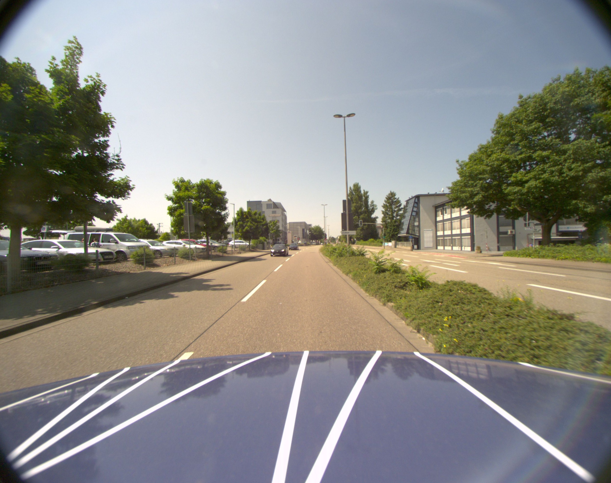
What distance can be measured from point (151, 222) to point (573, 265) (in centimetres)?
7467

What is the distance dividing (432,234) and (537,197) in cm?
3583

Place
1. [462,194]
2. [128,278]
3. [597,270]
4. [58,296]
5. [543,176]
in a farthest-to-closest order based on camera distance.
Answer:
[462,194], [543,176], [597,270], [128,278], [58,296]

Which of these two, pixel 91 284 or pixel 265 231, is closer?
pixel 91 284

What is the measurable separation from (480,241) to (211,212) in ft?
148

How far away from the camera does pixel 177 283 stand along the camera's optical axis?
8.75 m

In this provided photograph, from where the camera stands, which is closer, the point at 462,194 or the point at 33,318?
the point at 33,318

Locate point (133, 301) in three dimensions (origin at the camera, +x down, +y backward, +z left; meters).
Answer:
(1.72, -6.38, 5.16)

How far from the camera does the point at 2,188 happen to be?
295 inches

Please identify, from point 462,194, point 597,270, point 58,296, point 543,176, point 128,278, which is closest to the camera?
point 58,296

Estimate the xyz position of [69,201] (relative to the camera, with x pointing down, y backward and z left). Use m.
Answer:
(-1.56, -7.80, 8.61)

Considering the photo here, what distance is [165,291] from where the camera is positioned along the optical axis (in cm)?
758

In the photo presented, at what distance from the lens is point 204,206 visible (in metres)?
18.2

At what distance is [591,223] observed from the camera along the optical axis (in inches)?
684

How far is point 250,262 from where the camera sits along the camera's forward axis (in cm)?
1737

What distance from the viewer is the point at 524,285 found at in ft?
25.2

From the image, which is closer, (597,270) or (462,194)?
(597,270)

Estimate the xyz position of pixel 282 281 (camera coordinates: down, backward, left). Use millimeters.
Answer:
(1605, -9310, 1040)

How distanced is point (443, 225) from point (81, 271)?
58561 millimetres

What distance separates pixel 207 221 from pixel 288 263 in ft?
25.9

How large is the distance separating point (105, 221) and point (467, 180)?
3059cm

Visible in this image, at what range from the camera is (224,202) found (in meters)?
18.8

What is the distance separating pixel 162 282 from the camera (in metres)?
8.62
